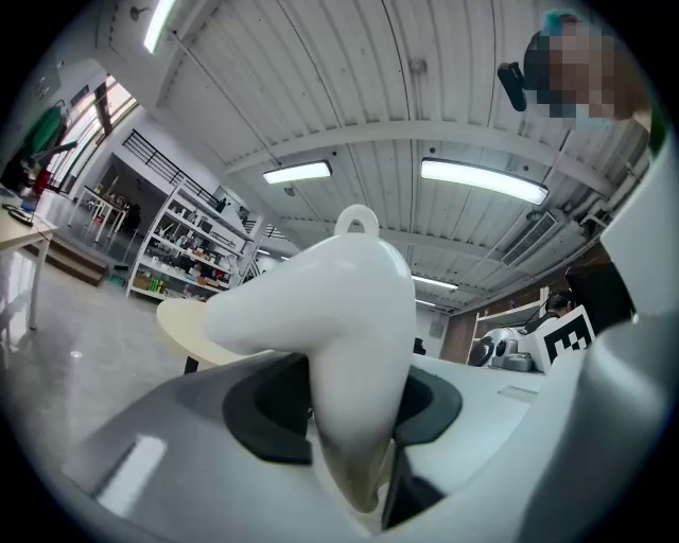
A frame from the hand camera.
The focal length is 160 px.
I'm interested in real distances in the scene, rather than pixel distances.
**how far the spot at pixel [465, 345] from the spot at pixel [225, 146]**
Approx. 7600 mm.

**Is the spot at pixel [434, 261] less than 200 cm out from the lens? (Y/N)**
N.

